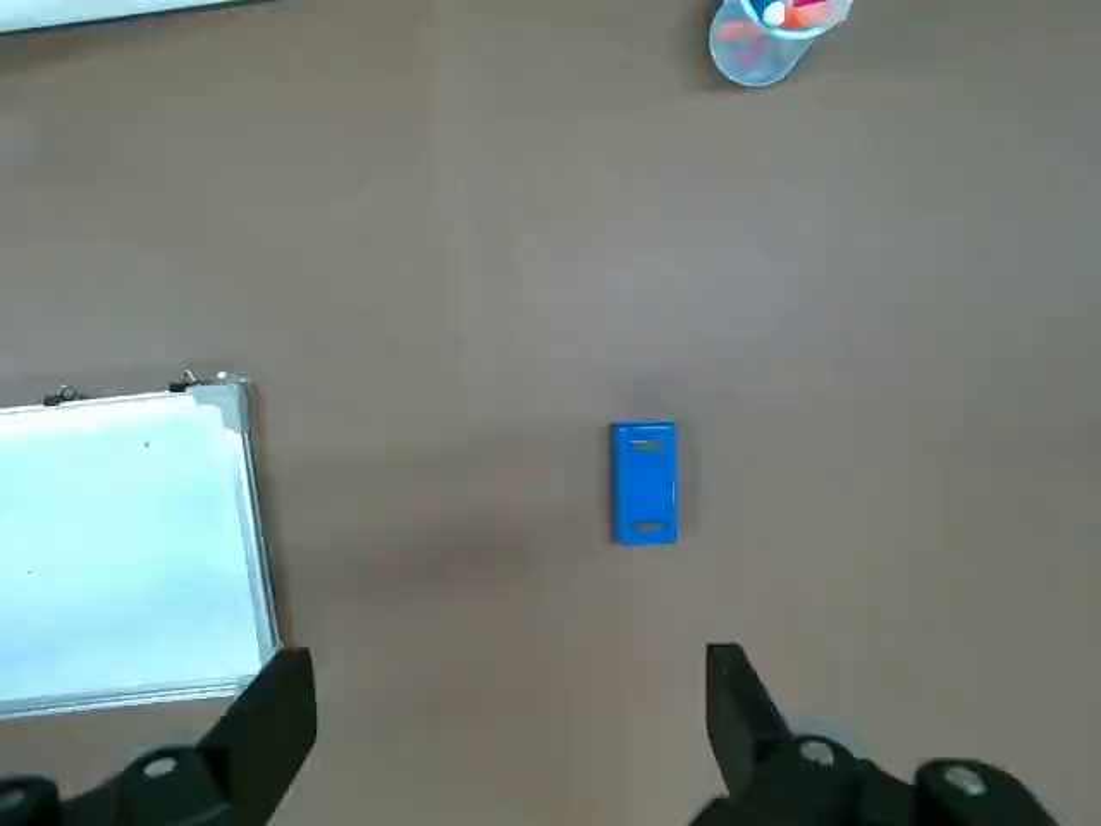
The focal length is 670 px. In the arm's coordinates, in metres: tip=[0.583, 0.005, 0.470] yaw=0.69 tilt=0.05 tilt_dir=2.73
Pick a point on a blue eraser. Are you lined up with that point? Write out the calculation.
Blue eraser: at (644, 446)
Where the gripper would land: (557, 440)
Gap right in the picture ≈ 0.076 m
Gap up in the picture ≈ -0.003 m
Picture right, in the arm's axes = (cos(yaw), sin(yaw)) = (cos(0.69), sin(0.69)) = (0.771, 0.637)
Picture up, in the arm's axes = (-sin(yaw), cos(yaw)) = (-0.637, 0.771)
Move = gap right × picture right + gap up × picture up = 0.076 × (0.771, 0.637) + (-0.003) × (-0.637, 0.771) = (0.061, 0.046) m
Target = tip + move = (0.583, 0.005) + (0.061, 0.046) = (0.644, 0.051) m
Distance to move = √(0.061² + 0.046²) = 0.076 m
Lined up (within 0.02 m)? 0.076 ≥ 0.02, so no
